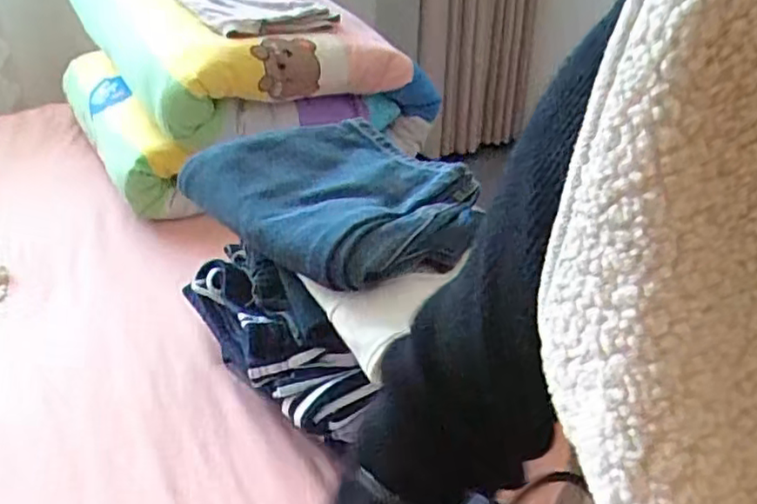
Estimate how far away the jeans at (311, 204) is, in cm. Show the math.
Opposite edges: (200, 152), (454, 265)
Real span ≈ 27.9 cm
Span in pixels = √((454 - 200)² + (265 - 152)²) = 278 px
Focal length ≈ 660 px
Depth = focal length · real span / span in pixels = 660 · 27.9 / 278 = 66.2 cm
